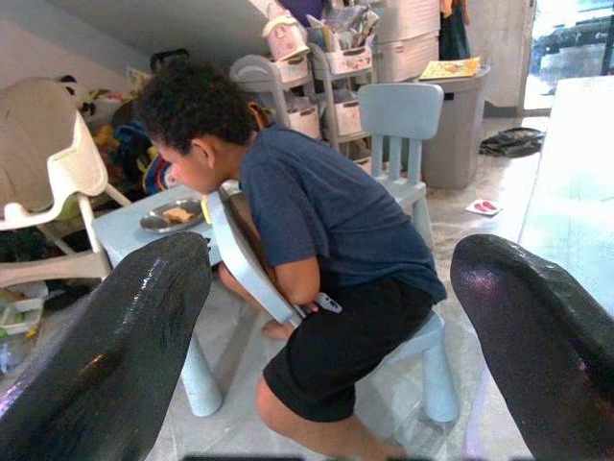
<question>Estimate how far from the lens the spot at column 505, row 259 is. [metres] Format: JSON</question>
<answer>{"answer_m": 0.080}</answer>
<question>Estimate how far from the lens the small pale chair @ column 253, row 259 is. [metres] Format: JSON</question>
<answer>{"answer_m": 0.614}</answer>
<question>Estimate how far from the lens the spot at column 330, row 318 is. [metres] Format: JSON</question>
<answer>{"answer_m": 0.700}</answer>
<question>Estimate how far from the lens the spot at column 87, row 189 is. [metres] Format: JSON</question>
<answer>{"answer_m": 1.210}</answer>
